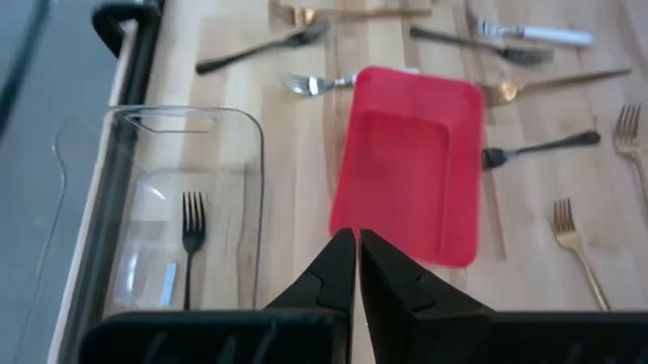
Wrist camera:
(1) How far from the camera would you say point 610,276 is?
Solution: approximately 32.9 centimetres
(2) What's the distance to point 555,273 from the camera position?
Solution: approximately 33.0 centimetres
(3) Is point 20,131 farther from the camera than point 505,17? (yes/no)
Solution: yes
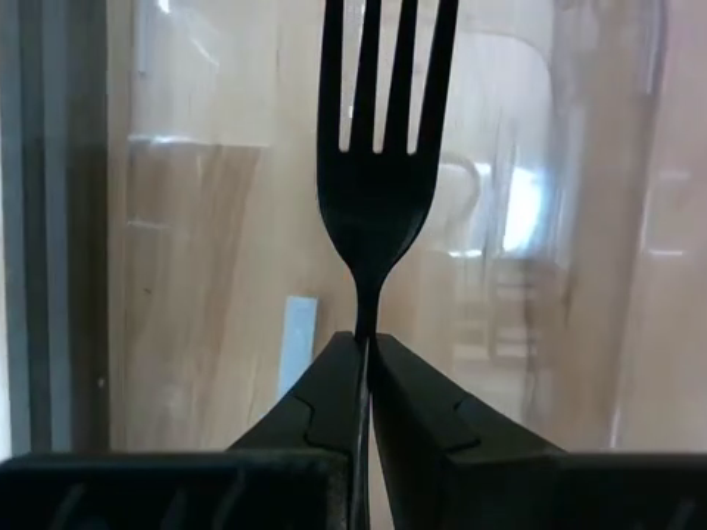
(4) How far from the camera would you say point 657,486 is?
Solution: approximately 3.7 centimetres
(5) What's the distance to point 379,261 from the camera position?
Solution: approximately 9.6 centimetres
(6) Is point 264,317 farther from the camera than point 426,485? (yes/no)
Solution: yes
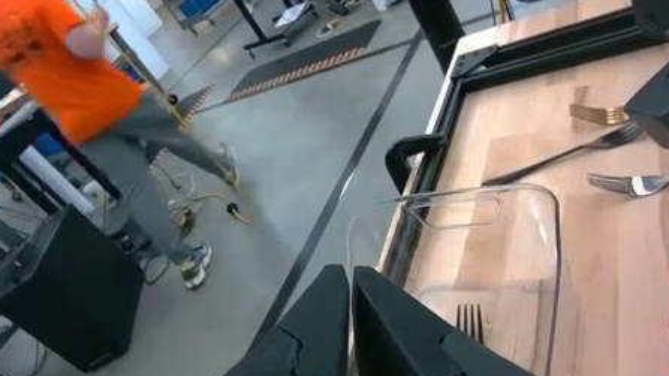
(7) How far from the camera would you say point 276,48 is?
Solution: approximately 463.0 centimetres
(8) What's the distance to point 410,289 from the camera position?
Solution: approximately 47.8 centimetres
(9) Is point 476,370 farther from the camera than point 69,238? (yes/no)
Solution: no
